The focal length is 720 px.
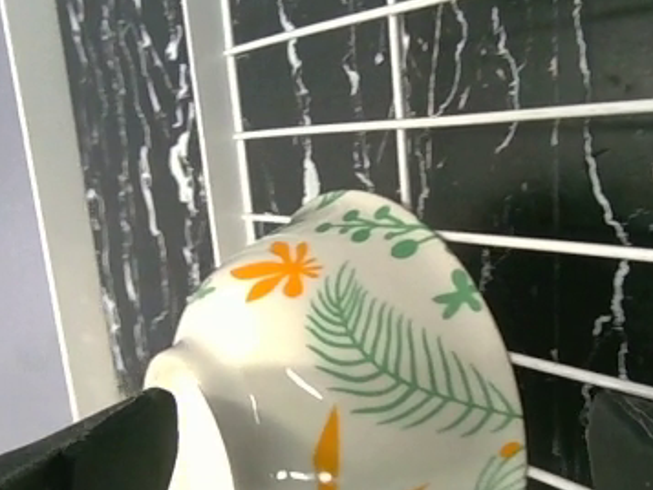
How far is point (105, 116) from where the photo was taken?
0.488 m

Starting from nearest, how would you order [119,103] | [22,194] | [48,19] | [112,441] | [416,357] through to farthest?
[112,441] < [416,357] < [48,19] < [119,103] < [22,194]

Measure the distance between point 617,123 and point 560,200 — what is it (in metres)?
0.027

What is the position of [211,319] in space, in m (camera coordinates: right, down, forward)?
(-0.026, 0.018, 0.172)

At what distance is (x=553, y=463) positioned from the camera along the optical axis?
208 mm

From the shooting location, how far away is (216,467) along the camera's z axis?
161 mm

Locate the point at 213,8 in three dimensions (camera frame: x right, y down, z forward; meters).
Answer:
(-0.035, -0.075, 0.244)

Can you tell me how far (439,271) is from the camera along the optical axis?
16.2 centimetres

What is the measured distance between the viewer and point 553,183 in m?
0.197

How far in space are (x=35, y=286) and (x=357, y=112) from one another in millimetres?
471

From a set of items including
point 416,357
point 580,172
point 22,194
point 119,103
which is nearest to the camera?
point 416,357

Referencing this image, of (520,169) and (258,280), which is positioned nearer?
(258,280)

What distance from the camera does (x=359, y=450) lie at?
148mm

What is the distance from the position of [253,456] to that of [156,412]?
26 millimetres

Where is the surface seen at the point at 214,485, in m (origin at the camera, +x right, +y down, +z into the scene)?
(-0.025, 0.055, 0.163)

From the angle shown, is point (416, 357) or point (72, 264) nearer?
point (416, 357)

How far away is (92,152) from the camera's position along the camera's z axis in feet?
1.707

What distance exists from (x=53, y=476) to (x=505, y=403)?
93 mm

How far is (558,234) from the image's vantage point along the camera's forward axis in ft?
0.647

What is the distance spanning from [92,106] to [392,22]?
1.025ft

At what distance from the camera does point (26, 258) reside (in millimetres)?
645

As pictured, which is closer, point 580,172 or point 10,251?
point 580,172

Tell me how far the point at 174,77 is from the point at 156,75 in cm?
2.4
